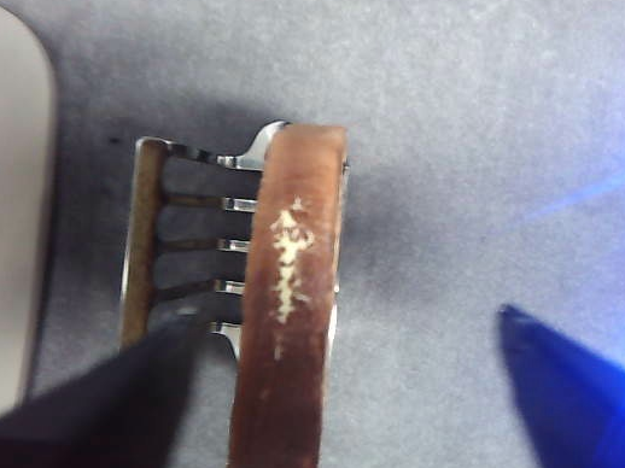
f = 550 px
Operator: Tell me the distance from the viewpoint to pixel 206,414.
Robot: roughly 26.3 cm
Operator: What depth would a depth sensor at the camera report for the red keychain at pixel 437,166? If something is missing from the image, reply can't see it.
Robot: can't see it
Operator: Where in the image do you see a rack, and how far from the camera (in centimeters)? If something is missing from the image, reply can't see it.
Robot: 141,233, 23.6 cm
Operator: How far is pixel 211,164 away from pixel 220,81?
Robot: roughly 3.9 cm
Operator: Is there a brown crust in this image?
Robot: yes
